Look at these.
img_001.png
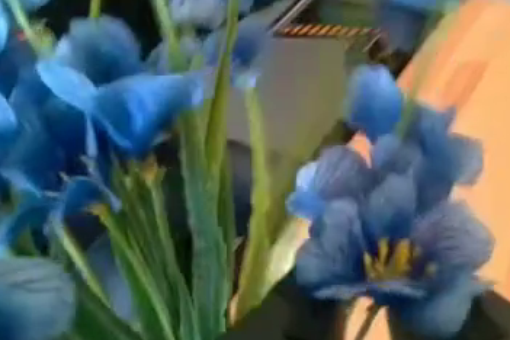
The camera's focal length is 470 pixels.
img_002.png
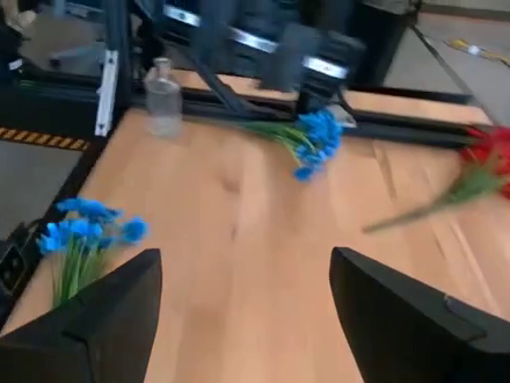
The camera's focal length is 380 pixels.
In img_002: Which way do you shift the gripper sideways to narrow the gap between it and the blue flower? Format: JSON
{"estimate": "left"}
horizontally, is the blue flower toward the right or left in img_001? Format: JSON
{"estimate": "right"}
